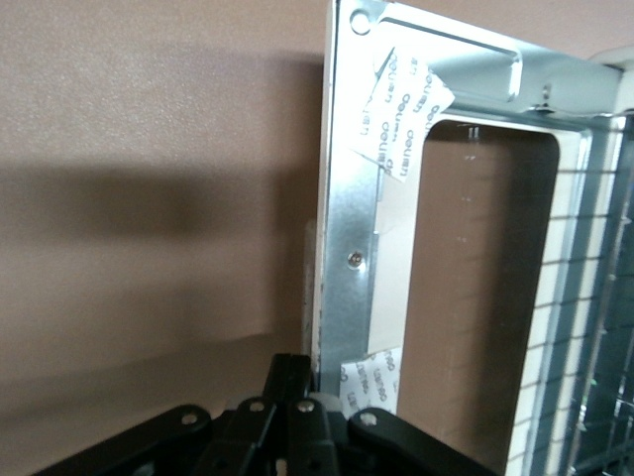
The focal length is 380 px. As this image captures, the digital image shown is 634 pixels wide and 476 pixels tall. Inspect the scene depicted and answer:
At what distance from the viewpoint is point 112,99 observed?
0.452ft

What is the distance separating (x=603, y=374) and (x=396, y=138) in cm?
21.0

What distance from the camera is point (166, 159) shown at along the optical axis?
14.9cm

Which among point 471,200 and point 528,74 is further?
point 471,200

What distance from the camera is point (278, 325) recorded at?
0.604 feet

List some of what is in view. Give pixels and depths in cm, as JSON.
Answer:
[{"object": "oven door", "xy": [357, 229], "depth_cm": 12.5}]

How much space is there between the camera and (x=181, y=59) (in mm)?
144

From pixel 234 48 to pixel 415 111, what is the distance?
3.09 inches

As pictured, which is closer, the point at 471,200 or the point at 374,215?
the point at 374,215

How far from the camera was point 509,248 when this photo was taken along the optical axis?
0.238 metres

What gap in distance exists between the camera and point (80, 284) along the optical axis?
14.6cm

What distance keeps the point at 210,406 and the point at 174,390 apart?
1.9 cm

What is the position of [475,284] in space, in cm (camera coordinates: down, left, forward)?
(2.8, -9.4, 23.3)

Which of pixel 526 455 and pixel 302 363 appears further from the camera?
pixel 526 455

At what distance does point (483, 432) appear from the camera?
0.266 meters

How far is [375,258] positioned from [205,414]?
7.0cm

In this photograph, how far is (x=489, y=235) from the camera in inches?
9.06

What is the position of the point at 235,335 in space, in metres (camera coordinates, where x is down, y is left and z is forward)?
(0.045, 0.040, 0.176)
